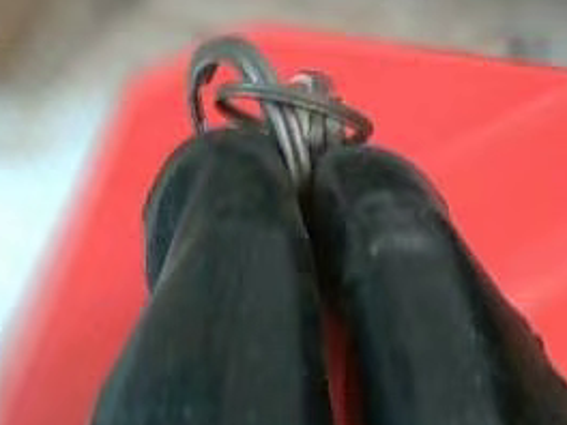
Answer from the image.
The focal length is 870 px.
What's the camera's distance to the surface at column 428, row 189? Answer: about 8.2 cm
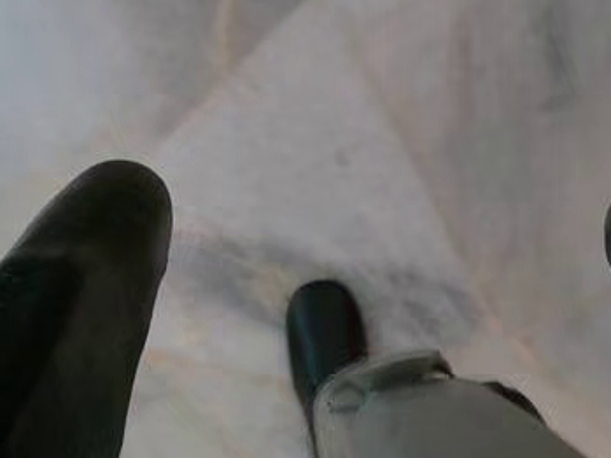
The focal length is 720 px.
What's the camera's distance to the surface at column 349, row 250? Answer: about 64.5 cm
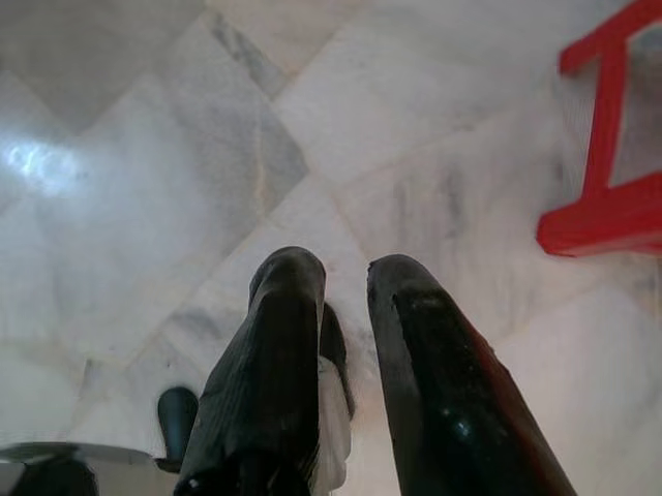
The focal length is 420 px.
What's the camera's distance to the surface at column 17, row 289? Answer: about 68.3 cm
